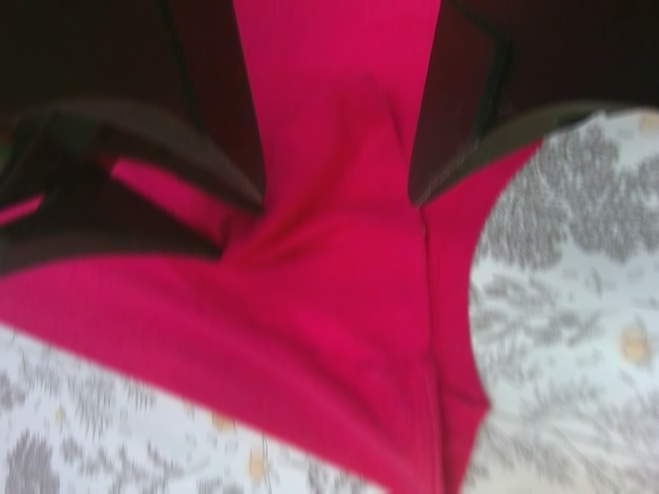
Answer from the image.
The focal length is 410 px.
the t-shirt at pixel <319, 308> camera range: 24 cm
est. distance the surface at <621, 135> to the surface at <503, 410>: 16 cm
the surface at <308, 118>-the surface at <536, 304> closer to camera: the surface at <536, 304>
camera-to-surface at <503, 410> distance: 21 cm
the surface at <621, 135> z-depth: 21 cm
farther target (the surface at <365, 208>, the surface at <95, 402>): the surface at <95, 402>
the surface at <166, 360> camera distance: 27 cm
